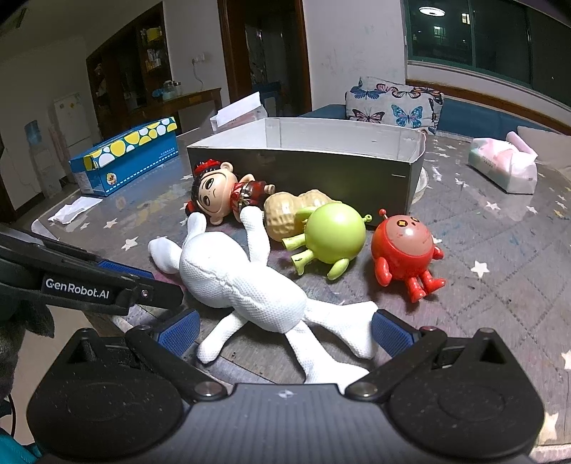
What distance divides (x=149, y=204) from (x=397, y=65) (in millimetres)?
2094

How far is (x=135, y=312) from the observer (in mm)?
197

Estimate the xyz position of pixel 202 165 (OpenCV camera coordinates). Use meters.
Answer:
(-0.094, -0.093, 0.280)

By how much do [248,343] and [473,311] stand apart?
169 mm

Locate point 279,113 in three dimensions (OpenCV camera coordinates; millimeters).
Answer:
(-78, -1920, 3468)

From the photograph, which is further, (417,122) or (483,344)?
(417,122)

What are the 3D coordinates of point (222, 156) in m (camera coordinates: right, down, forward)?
(-0.075, -0.108, 0.296)

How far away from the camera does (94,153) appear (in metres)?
0.38

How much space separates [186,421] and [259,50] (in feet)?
14.13

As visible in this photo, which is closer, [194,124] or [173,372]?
[173,372]

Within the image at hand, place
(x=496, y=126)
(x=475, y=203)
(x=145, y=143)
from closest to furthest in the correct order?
(x=475, y=203)
(x=145, y=143)
(x=496, y=126)

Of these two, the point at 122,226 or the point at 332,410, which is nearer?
the point at 332,410

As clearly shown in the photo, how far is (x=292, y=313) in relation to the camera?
0.15 metres

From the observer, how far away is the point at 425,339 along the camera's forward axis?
0.257ft

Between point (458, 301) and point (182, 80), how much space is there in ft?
10.52

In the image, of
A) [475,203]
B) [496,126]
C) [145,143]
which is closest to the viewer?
[475,203]

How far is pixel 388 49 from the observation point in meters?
1.50

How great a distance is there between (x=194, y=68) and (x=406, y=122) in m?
2.25

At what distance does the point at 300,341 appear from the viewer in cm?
15.0

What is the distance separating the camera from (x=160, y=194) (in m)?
0.39

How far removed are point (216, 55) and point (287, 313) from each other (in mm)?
2865

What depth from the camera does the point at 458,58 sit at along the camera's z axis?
1644 mm

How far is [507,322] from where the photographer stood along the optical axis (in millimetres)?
146
